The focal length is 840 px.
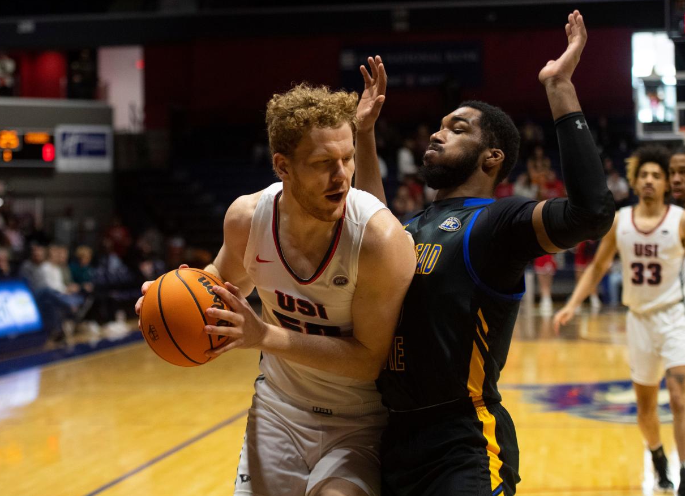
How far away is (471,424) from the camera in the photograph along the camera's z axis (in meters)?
2.69

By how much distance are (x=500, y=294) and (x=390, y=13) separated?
16.0 m

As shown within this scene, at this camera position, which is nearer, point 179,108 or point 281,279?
point 281,279

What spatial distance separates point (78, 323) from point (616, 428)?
30.5ft

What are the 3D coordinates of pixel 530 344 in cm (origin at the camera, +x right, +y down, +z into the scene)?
(247, 127, 1101)

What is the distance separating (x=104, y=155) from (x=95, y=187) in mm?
1298

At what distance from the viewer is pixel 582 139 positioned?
96.0 inches

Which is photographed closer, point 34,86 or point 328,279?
point 328,279

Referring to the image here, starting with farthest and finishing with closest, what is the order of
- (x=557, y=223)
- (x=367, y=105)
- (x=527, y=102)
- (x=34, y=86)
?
(x=34, y=86) → (x=527, y=102) → (x=367, y=105) → (x=557, y=223)

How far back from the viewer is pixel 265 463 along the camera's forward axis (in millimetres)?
2871

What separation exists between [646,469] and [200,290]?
3.98 m

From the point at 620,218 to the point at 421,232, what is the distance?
3.00m

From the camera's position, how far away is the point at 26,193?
20.6m

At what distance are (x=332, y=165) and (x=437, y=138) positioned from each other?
21.3 inches

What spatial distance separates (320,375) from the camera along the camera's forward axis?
290 centimetres

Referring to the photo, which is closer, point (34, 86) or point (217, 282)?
point (217, 282)

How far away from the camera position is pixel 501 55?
67.1 ft

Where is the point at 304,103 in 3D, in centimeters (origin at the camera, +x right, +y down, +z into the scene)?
(-12, -44, 258)

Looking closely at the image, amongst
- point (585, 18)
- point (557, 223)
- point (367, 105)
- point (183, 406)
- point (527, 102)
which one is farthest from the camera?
point (527, 102)

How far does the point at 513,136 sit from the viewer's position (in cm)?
300

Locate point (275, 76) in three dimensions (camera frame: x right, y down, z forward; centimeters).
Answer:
(-169, -433, 2119)

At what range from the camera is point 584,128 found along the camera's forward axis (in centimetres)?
249

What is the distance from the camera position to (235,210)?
2.93 m
